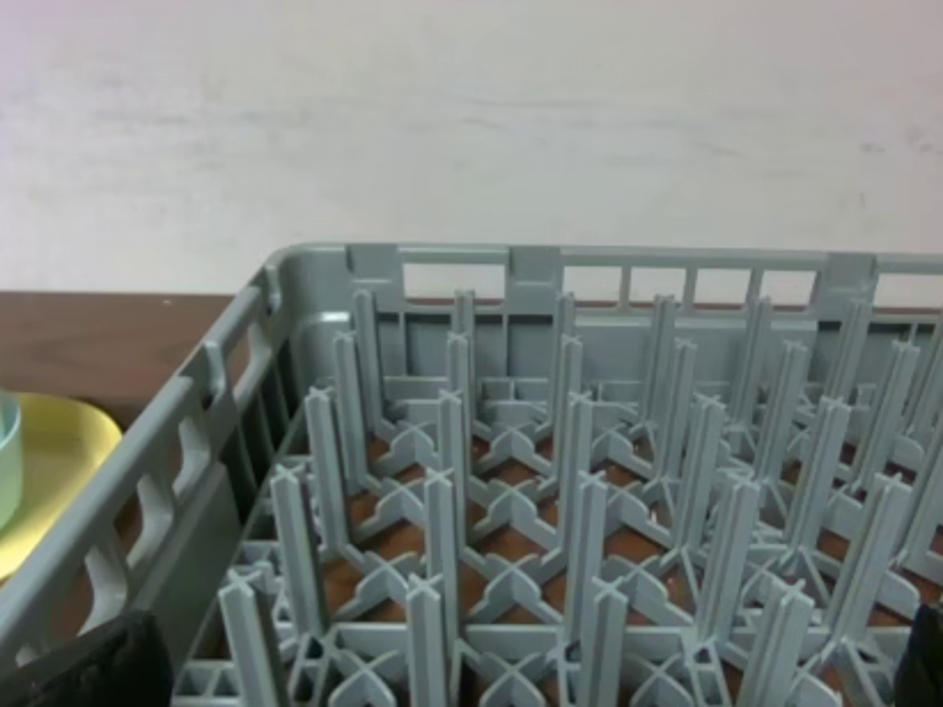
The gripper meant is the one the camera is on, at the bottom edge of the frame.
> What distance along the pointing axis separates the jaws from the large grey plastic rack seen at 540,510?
About 24.4 cm
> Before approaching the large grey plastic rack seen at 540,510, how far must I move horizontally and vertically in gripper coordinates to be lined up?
Right by 0.8 cm / down by 13.3 cm
